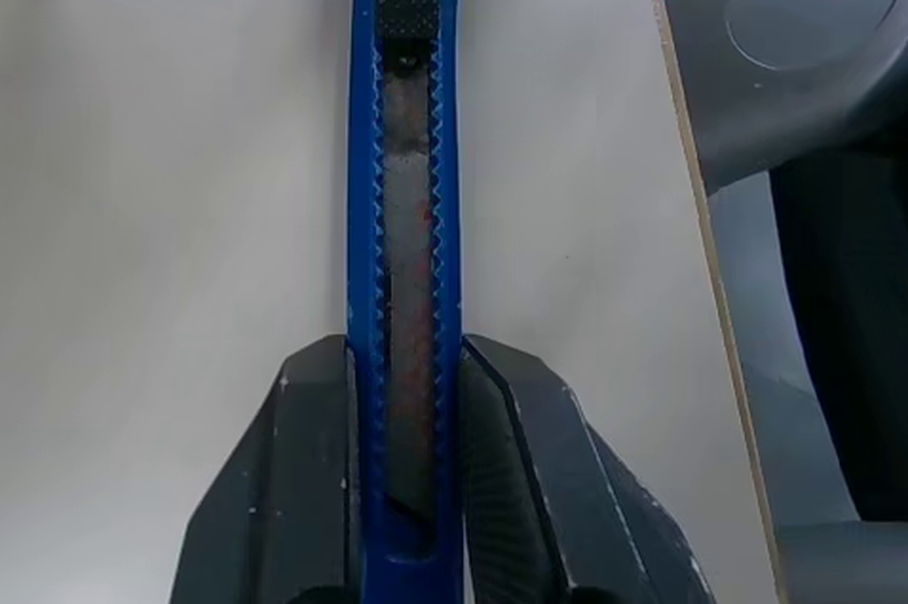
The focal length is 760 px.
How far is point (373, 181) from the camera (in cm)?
9.9
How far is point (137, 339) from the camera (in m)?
0.109
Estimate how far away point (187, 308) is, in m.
0.109
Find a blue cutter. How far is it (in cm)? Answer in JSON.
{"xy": [405, 217], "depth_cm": 9.9}
